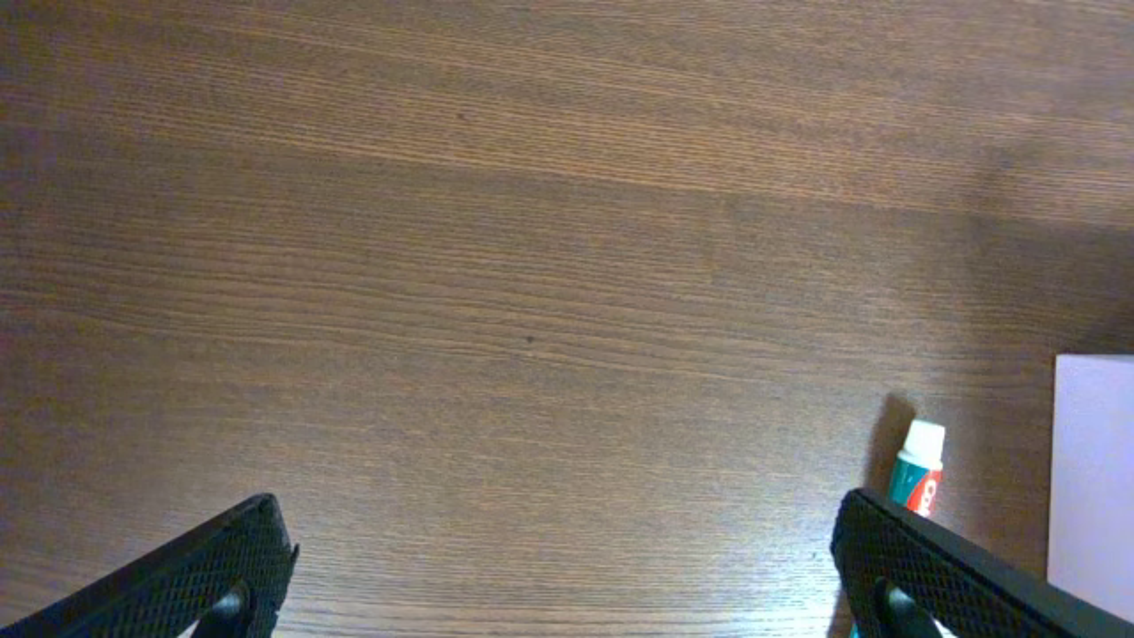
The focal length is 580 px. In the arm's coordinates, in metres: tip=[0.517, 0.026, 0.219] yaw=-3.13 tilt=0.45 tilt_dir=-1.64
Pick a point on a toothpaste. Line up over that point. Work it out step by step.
Toothpaste: at (916, 465)
Going straight down, the gripper lands at: (551, 379)
Offset right in the picture ~ 0.200 m
Offset up in the picture ~ -0.045 m
Picture right, in the arm's axes = (cos(yaw), sin(yaw)) = (cos(-3.13), sin(-3.13)) = (-1.000, -0.012)
Picture up, in the arm's axes = (-sin(yaw), cos(yaw)) = (0.012, -1.000)
Move = offset right * picture right + offset up * picture up = 0.200 * (-1.000, -0.012) + (-0.045) * (0.012, -1.000) = (-0.201, 0.043) m
New position = tip + move = (0.517, 0.026) + (-0.201, 0.043) = (0.316, 0.069) m
Length of the move = sqrt((-0.201)**2 + 0.043**2) = 0.206 m
Lined up before the move (within 0.02 m)? 0.206 >= 0.02, so no
